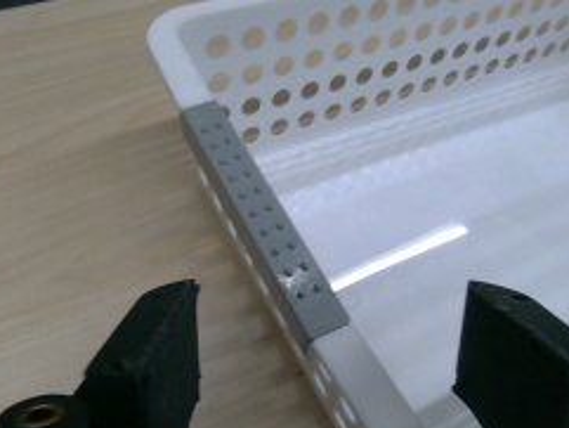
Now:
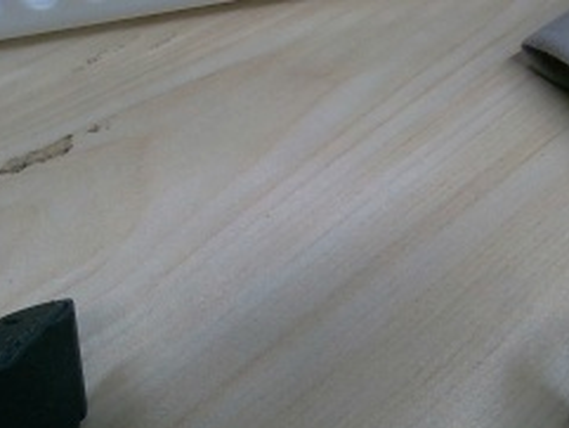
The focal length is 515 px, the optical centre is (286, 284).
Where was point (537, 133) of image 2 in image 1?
out of view
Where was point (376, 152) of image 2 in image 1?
out of view
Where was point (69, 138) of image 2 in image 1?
out of view
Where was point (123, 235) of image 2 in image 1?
out of view
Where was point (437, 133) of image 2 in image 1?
out of view
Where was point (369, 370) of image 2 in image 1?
out of view
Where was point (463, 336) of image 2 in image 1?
out of view
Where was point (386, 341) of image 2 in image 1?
out of view
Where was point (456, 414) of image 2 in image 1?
out of view
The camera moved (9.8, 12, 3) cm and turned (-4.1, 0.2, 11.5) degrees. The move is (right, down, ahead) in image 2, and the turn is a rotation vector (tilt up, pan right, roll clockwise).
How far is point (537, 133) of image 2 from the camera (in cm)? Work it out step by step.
In image 1: out of view, so can't triangulate
Estimated depth ≈ 12.8 cm
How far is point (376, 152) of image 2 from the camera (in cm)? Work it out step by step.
In image 1: out of view, so can't triangulate
Estimated depth ≈ 12.5 cm
